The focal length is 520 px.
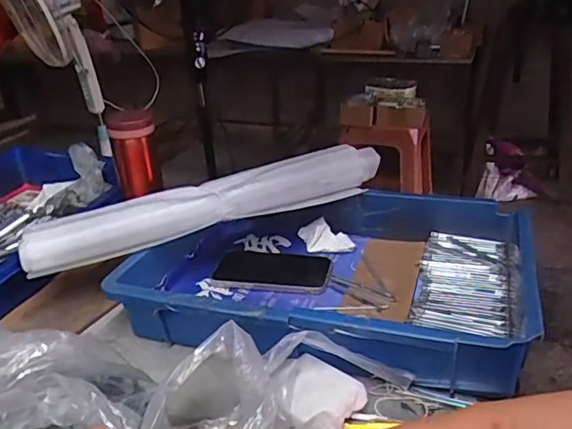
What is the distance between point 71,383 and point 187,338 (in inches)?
6.03

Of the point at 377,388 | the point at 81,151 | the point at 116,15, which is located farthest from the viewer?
the point at 116,15

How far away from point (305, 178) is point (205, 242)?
0.170 m

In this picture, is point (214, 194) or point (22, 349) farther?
point (214, 194)

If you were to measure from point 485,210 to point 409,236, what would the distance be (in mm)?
103

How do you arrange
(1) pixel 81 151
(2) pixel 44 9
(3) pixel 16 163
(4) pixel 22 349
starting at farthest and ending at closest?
(2) pixel 44 9 > (3) pixel 16 163 > (1) pixel 81 151 > (4) pixel 22 349

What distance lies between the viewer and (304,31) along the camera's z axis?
1738 millimetres

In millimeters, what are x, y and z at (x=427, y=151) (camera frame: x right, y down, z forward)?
(473, -211, 1705)

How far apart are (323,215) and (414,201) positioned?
12.3 cm

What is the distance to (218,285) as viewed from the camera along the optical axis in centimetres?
64.2

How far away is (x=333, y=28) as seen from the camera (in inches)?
65.03

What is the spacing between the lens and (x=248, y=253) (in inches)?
28.26

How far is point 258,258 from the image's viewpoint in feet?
2.286

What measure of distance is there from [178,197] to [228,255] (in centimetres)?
13.0

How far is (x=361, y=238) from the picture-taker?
708mm

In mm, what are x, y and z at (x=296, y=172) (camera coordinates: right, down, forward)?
(14, -51, 634)

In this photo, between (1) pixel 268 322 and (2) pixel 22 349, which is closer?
(2) pixel 22 349

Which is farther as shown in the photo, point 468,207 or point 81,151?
point 81,151

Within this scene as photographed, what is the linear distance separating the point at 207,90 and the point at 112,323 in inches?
58.97

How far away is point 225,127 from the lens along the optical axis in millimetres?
2094

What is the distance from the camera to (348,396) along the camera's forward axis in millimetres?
444

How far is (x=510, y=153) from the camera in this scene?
187.7 cm

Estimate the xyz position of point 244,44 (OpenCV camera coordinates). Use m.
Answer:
(-0.147, -0.615, 1.889)
